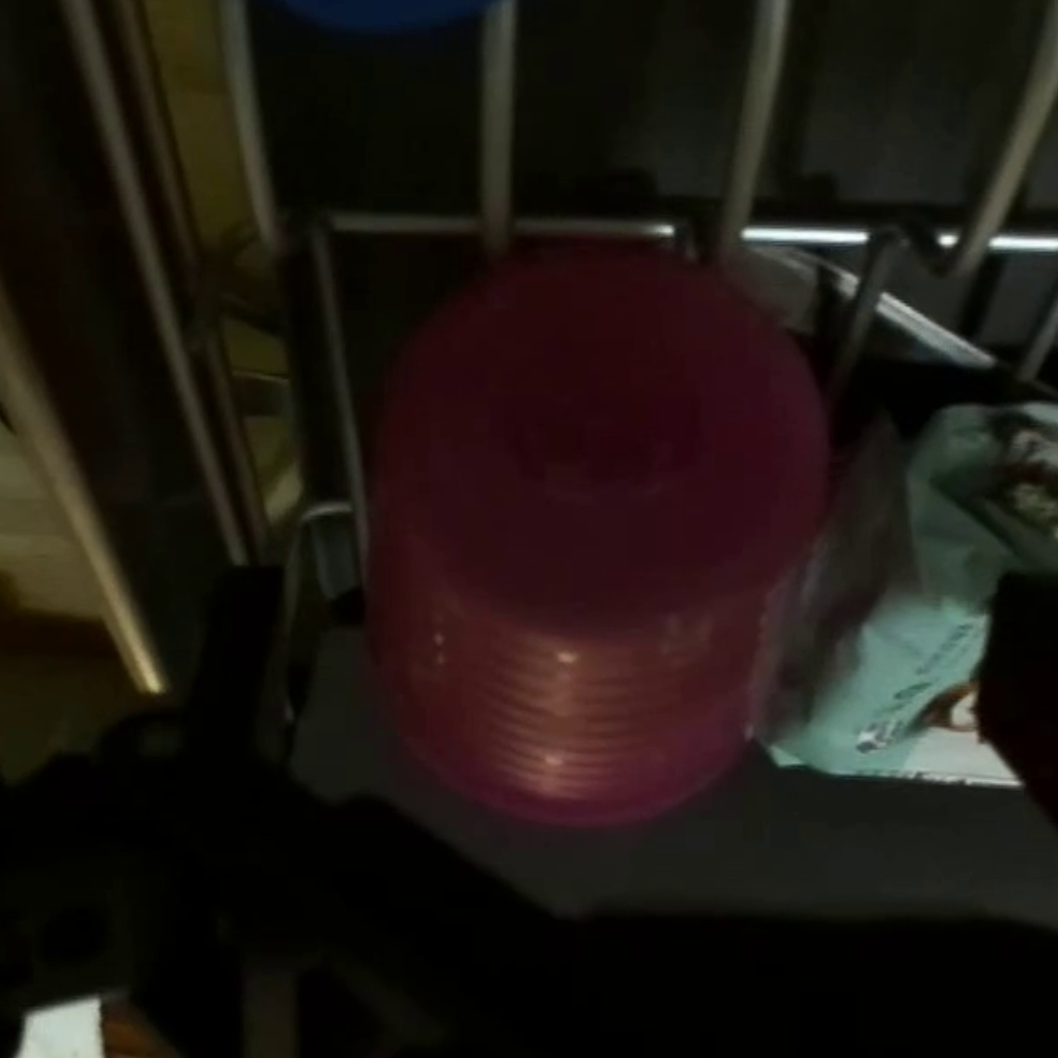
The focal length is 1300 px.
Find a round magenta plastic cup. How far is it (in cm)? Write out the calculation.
Position in the image: (606, 436)
Opposite edges: (373, 524), (809, 546)
Size in the image = √((809 − 373)² + (546 − 524)²) = 437 px
Actual size ≈ 5.6 cm
Depth = focal length × actual size ÷ size in the image = 1300 × 5.6 ÷ 437 = 16.7 cm
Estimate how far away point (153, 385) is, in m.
0.19
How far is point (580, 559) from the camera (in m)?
0.16
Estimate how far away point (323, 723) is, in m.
0.31
